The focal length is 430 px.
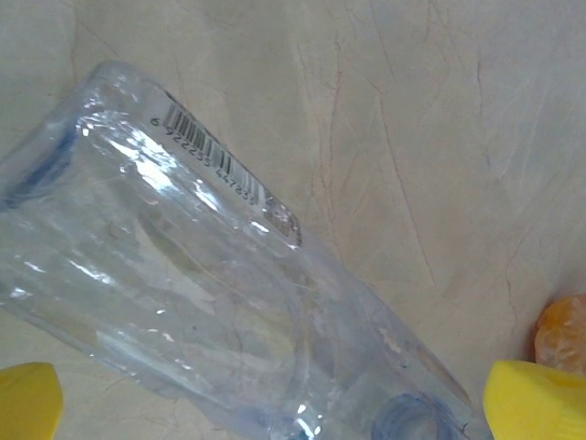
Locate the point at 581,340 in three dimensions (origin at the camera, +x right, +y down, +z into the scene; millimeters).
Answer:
(146, 61, 221)

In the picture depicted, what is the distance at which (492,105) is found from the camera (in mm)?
187

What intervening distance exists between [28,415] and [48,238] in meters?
0.04

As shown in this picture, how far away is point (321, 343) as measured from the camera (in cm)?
14.7

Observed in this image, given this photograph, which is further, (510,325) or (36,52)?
(510,325)

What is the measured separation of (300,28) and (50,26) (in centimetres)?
7.3

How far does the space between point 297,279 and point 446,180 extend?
0.08 metres

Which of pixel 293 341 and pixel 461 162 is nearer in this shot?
pixel 293 341

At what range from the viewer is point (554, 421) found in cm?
7.5

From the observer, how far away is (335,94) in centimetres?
14.7

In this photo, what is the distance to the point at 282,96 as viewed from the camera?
138mm

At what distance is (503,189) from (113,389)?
0.602ft

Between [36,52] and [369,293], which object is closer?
[36,52]

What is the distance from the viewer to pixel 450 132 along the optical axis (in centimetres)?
17.8

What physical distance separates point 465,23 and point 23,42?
15.5 centimetres

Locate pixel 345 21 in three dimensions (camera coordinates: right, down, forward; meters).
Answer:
(0.018, -0.067, 0.143)

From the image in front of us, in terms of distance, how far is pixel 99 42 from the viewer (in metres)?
0.11

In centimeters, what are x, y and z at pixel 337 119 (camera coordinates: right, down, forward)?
(1.5, -3.5, 15.0)

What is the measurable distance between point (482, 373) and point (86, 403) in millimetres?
192

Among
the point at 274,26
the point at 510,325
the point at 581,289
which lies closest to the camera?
the point at 274,26

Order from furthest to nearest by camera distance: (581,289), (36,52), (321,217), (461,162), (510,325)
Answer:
(581,289) → (510,325) → (461,162) → (321,217) → (36,52)

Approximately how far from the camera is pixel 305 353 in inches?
5.62

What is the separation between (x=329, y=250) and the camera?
0.16 meters
